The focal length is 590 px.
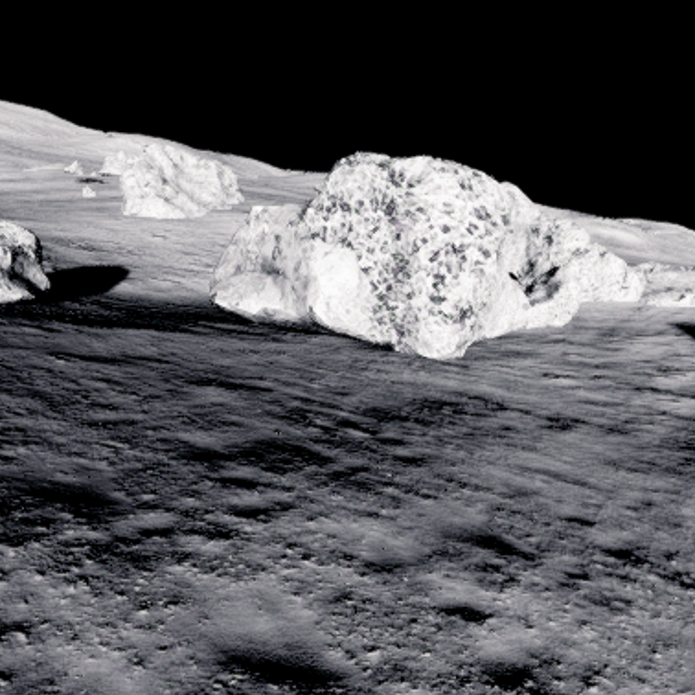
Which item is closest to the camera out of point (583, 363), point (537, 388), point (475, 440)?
point (475, 440)

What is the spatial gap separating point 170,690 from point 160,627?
829mm

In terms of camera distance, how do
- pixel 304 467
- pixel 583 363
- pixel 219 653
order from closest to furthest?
pixel 219 653
pixel 304 467
pixel 583 363

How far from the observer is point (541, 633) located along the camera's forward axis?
262 inches

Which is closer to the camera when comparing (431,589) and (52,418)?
(431,589)

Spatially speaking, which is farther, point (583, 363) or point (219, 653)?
point (583, 363)

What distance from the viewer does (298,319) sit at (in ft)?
79.5

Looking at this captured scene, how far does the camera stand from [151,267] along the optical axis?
1734 inches

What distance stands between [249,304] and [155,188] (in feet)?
150

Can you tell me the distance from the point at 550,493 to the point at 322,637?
6500mm

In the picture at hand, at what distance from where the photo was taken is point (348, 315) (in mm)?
22190

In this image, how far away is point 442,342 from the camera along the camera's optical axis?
21621 millimetres

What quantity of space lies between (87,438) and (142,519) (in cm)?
303

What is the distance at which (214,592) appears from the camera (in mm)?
6438

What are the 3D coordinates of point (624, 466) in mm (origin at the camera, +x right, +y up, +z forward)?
(6482, -2771, 13298)

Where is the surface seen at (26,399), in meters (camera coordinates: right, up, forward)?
(-6.10, -1.02, 11.53)

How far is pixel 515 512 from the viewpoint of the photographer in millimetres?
9922

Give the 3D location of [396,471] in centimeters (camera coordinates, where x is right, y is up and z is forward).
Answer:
(93, -232, 1084)

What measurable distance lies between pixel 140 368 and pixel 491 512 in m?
9.72

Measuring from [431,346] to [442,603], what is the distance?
1538 cm

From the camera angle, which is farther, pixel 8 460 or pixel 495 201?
pixel 495 201

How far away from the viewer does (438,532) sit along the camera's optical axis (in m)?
8.72

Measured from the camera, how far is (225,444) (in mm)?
10874
